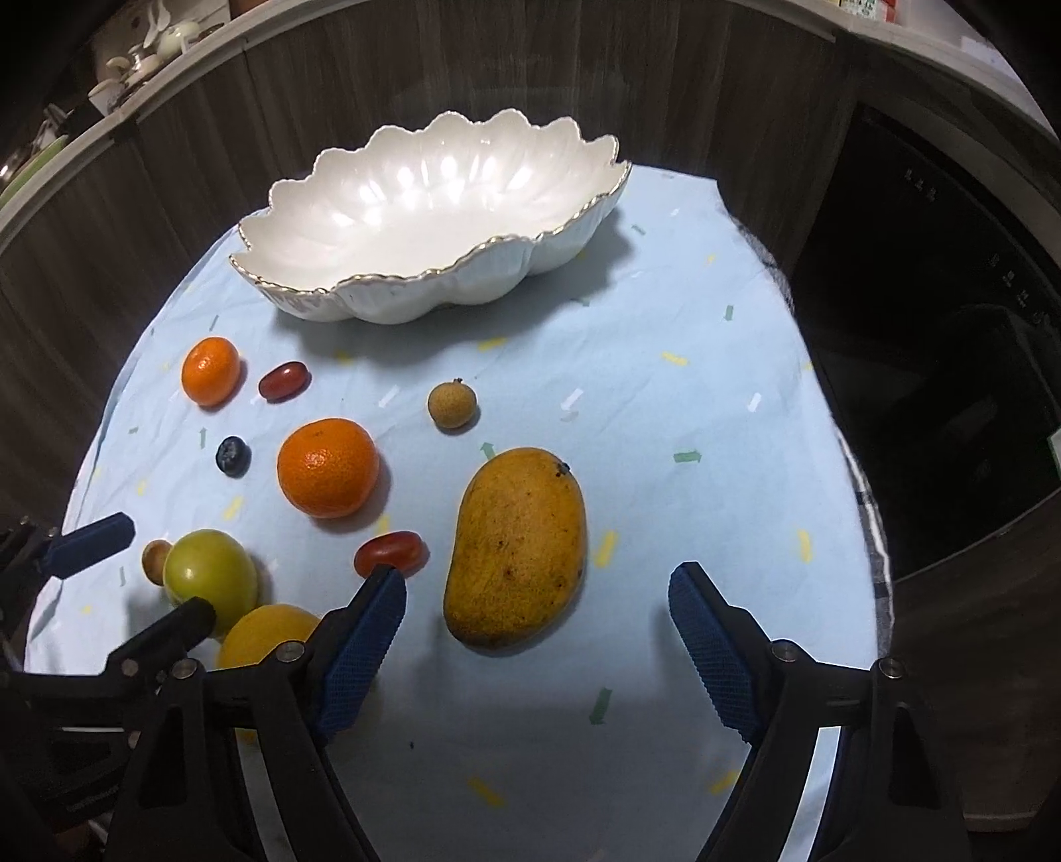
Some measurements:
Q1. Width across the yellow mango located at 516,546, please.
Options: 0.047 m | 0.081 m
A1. 0.047 m

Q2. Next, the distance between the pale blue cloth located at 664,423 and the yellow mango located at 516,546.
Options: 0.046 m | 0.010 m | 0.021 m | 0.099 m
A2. 0.099 m

